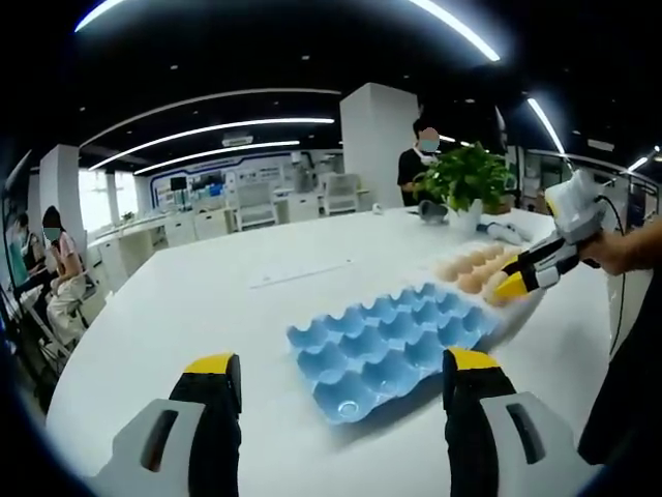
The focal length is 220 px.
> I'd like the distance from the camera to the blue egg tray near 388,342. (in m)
It's 0.219 m away.
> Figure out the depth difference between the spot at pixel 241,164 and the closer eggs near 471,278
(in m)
Estimated 5.301 m.
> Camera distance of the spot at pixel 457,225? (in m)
I'd estimate 0.748 m.
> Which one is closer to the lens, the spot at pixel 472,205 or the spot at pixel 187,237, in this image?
The spot at pixel 472,205 is closer to the camera.
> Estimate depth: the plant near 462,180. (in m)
I'd estimate 0.613 m.
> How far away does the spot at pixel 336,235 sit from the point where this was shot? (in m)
The depth is 0.767 m.
